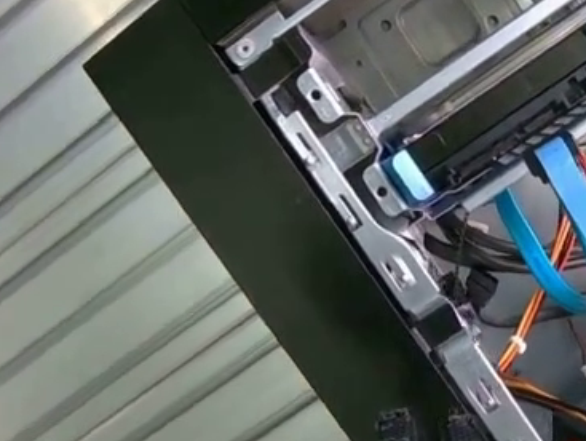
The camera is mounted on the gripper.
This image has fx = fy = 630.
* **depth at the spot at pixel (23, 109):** 391 millimetres.
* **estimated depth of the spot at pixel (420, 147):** 197 millimetres.
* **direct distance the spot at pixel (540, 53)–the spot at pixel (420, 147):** 47 millimetres.
